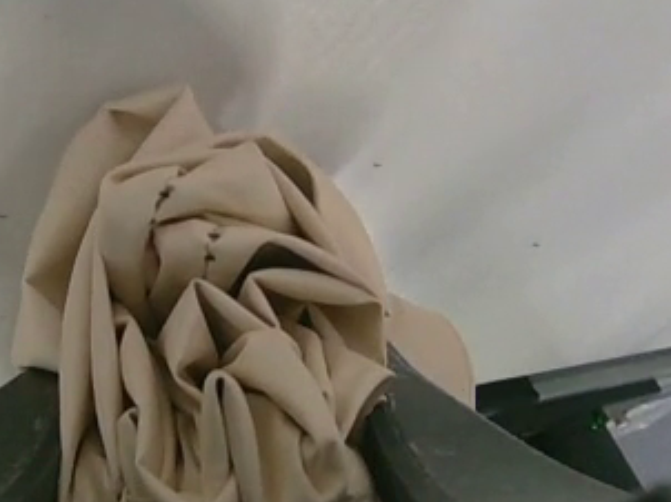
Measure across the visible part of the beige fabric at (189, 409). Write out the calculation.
True size ≈ 3.4 cm
Edges: (61, 412), (370, 407)
Size in the image = √((370 - 61)² + (412 - 407)²) = 309 px
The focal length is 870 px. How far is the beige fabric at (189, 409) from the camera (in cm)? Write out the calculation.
Distance = focal length · true size / size in the image = 870 · 3.4 / 309 = 9.6 cm
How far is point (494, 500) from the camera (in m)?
0.063
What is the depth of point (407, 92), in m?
0.163
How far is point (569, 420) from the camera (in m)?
0.527
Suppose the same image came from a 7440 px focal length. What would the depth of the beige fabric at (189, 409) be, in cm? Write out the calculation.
Distance = focal length · true size / size in the image = 7440 · 3.4 / 309 = 81.9 cm
